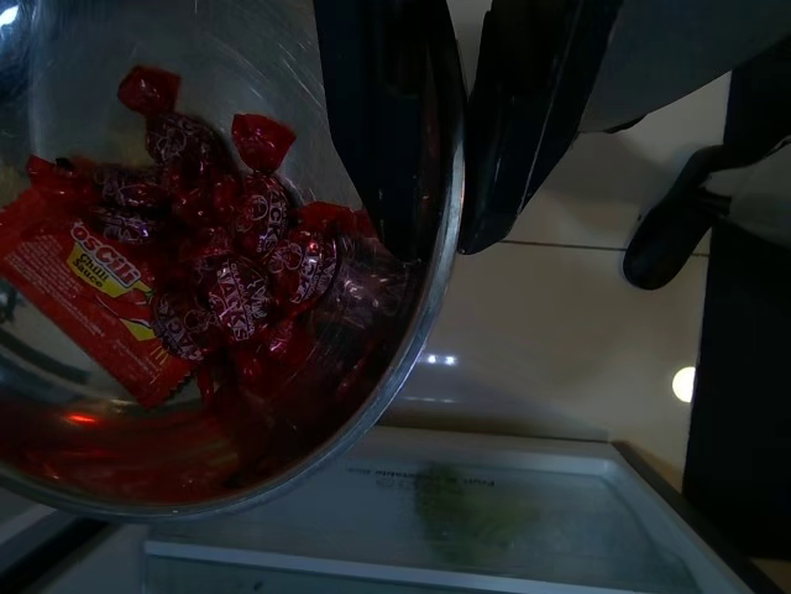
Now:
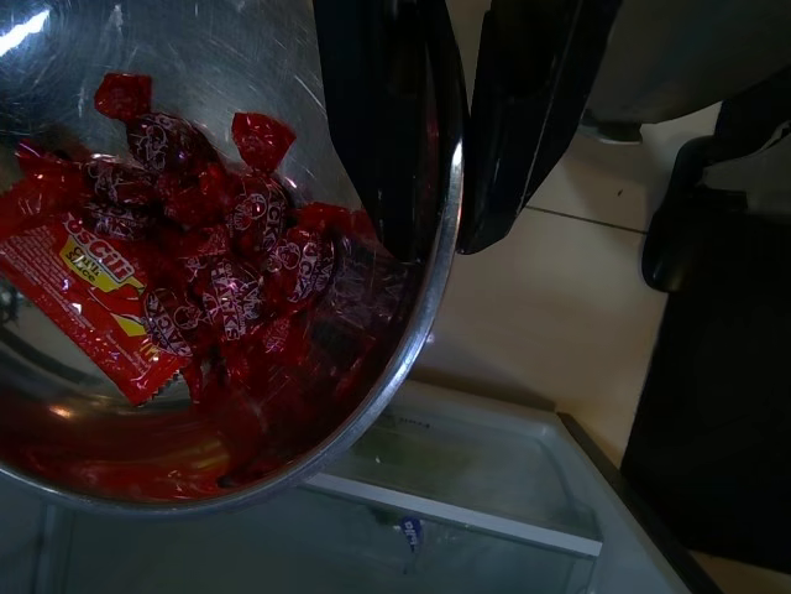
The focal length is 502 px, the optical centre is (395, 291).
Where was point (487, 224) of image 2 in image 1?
on the gripper
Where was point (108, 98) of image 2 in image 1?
moved
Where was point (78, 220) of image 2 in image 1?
moved
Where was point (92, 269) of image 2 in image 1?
moved
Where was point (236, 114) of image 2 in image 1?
moved
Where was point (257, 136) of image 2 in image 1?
moved
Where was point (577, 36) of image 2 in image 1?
on the gripper
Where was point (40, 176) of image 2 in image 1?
moved
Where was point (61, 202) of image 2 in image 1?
moved
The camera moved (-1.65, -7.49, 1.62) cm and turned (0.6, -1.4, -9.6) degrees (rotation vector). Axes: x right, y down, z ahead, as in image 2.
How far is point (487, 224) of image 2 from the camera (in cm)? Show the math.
Match in image 1: it moves with the camera, so can't triangulate
Depth ≈ 8.4 cm
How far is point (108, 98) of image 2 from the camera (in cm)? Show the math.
Match in image 1: it moved, so can't triangulate
Depth ≈ 15.0 cm
